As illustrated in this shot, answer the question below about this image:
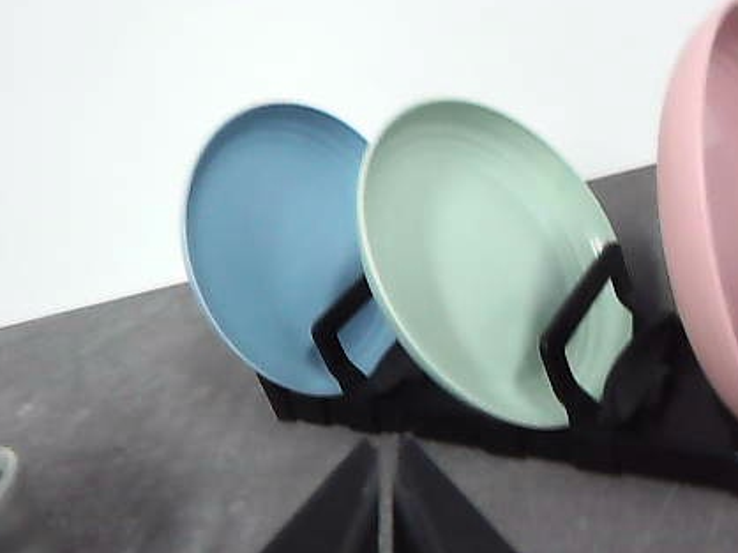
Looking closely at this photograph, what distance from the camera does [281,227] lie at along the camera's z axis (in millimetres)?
550

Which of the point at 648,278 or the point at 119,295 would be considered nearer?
the point at 648,278

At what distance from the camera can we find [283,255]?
1.794 ft

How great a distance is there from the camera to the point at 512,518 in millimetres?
412

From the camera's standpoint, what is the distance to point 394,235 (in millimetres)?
433

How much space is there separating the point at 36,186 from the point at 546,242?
23.30 inches

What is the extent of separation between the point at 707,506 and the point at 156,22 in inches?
24.70

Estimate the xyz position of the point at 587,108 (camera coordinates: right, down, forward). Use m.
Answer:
(0.198, -0.152, 0.721)

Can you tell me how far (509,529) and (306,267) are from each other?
233 mm

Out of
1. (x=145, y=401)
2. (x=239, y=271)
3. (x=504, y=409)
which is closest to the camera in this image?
(x=504, y=409)

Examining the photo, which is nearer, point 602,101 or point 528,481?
point 528,481

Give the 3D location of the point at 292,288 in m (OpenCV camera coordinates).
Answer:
(-0.053, 0.008, 0.547)

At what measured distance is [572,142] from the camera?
0.738 meters

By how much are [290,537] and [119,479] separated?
20.50 inches

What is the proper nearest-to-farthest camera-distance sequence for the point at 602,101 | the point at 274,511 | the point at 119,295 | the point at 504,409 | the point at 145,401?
the point at 504,409 < the point at 274,511 < the point at 145,401 < the point at 602,101 < the point at 119,295

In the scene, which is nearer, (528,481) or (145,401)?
(528,481)

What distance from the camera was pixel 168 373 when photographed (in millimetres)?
694

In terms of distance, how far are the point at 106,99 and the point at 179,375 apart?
0.303 metres

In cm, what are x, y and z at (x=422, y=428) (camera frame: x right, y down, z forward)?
(3.3, 9.3, 49.0)

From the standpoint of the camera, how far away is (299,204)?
0.564 m

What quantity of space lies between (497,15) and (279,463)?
0.427m

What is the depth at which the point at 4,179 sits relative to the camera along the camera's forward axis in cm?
86.5

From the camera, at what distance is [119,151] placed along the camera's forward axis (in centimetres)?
82.5
